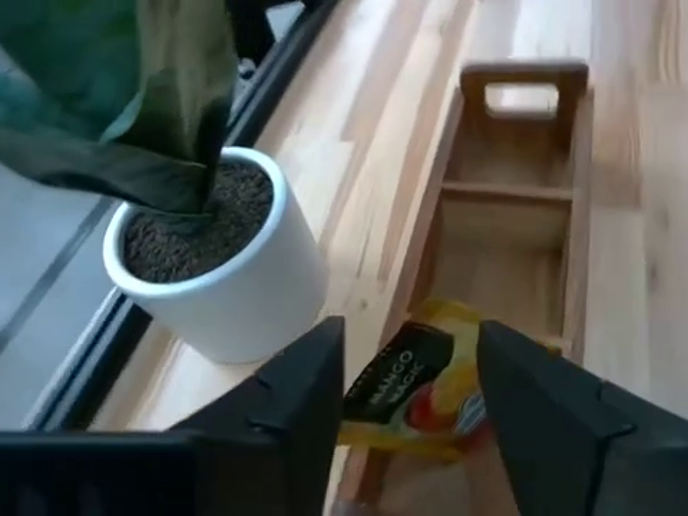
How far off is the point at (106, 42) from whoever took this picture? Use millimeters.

153 millimeters

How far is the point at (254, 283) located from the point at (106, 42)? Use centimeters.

10.7 centimeters

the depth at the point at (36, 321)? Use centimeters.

174.7 centimeters

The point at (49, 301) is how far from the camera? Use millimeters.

1796 millimeters

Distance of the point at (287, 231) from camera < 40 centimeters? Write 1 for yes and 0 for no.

1

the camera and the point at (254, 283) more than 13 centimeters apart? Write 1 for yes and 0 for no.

1

